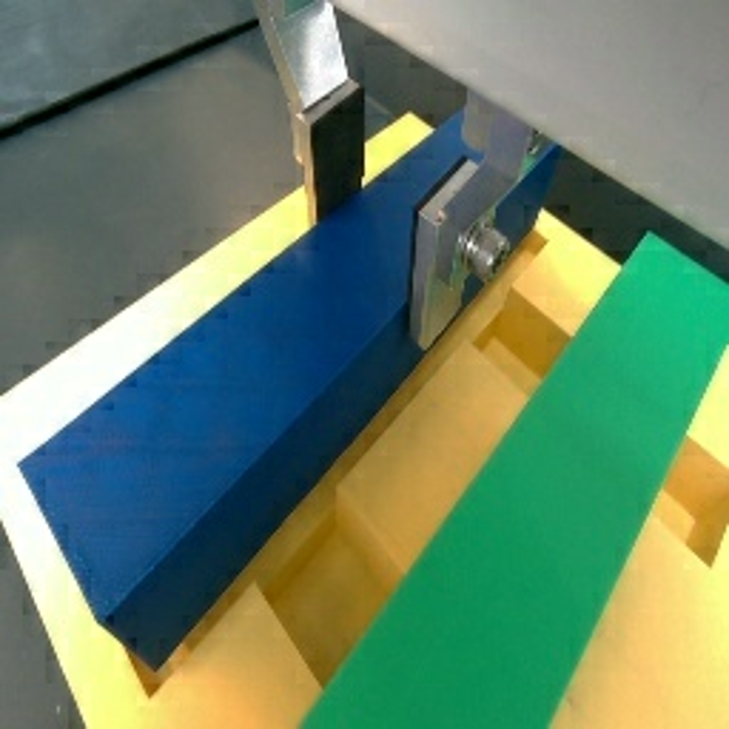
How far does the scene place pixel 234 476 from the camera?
4.12 inches

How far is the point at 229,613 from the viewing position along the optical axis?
0.409 feet

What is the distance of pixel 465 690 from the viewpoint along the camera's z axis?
93 mm

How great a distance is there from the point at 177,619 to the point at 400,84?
1.053 feet

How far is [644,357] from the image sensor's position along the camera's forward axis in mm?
139

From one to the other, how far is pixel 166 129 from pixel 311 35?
0.789ft

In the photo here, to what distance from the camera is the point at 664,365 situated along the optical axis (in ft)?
0.450

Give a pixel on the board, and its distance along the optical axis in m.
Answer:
(58, 613), 0.121 m

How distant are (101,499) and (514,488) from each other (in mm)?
100

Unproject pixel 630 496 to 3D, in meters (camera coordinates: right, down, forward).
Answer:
(0.072, 0.026, 0.116)

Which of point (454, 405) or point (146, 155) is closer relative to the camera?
point (454, 405)

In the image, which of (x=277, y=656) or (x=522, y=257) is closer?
(x=277, y=656)

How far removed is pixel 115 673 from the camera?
11.5 cm

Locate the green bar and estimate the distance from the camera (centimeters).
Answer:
(556, 514), 11.3 centimeters

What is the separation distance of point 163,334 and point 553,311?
15.7cm

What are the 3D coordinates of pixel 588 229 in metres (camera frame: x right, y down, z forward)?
(0.143, -0.063, 0.272)

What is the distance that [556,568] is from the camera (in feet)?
0.347

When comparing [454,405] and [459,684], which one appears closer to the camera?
[459,684]

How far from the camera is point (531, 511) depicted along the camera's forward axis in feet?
0.370
